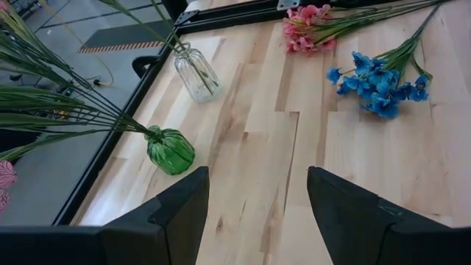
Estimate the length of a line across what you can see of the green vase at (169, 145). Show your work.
Real size ≈ 6.1 cm
Opposite edges: (153, 162), (182, 134)
Apparent size = sqrt((182 - 153)^2 + (162 - 134)^2) = 40 px
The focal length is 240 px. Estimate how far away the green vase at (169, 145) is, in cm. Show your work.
Depth = focal length * real size / apparent size = 240 * 6.1 / 40 = 36.6 cm
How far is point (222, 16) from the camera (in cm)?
62.6
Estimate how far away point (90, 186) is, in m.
0.441
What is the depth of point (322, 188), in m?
0.090
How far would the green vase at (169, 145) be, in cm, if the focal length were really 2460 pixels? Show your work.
Depth = focal length * real size / apparent size = 2460 * 6.1 / 40 = 375.1 cm
